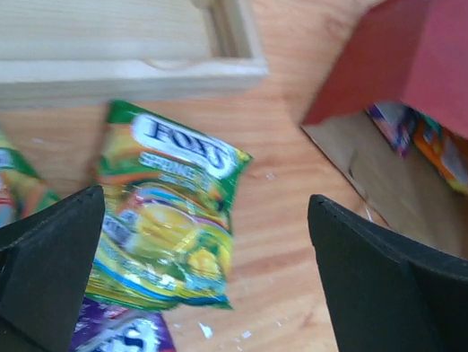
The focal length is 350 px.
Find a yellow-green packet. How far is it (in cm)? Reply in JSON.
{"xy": [169, 205], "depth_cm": 27.1}
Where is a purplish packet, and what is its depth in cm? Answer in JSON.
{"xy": [389, 119], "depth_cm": 45.5}
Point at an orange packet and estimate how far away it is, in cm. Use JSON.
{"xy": [443, 151], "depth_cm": 49.9}
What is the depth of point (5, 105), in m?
0.249
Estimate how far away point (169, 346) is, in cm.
26.1
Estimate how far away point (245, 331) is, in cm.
31.4
